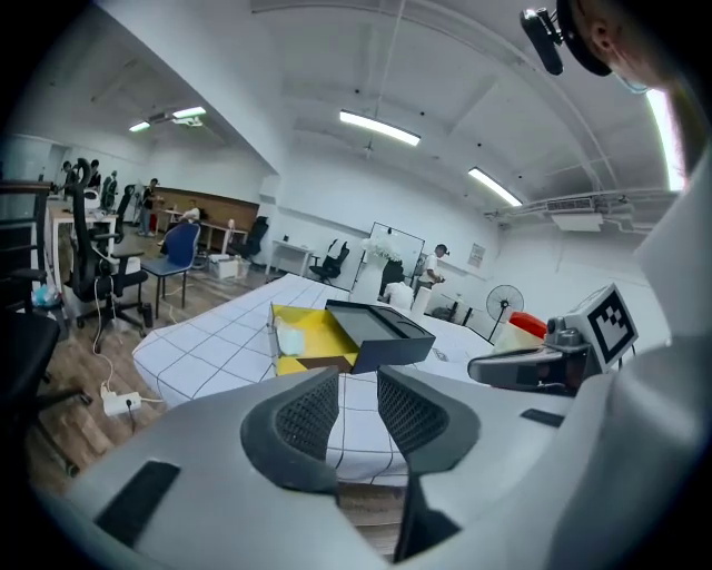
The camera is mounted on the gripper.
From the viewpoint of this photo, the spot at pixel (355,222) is 11.6 ft away.
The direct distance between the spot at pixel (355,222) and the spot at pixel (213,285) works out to 9.5 ft.
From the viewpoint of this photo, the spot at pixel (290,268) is 12.1 ft away.
